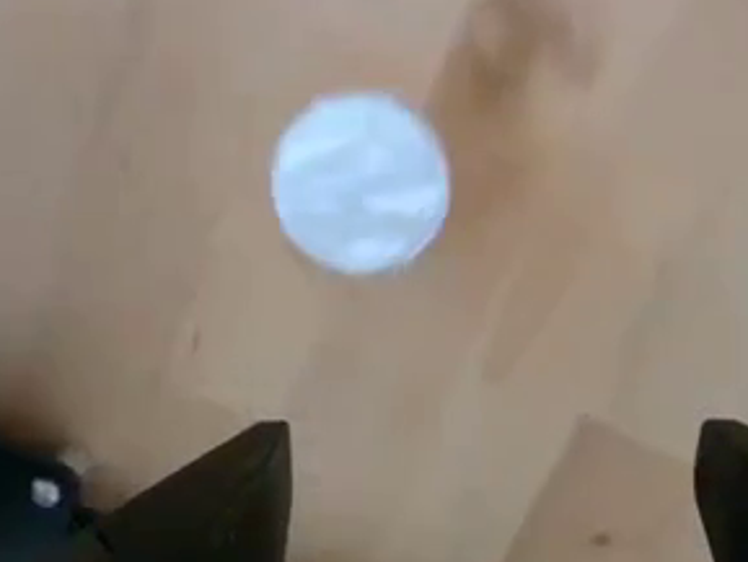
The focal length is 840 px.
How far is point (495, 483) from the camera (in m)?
0.298
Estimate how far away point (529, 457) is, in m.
0.295
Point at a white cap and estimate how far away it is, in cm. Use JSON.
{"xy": [361, 182], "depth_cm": 21.0}
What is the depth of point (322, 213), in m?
0.211
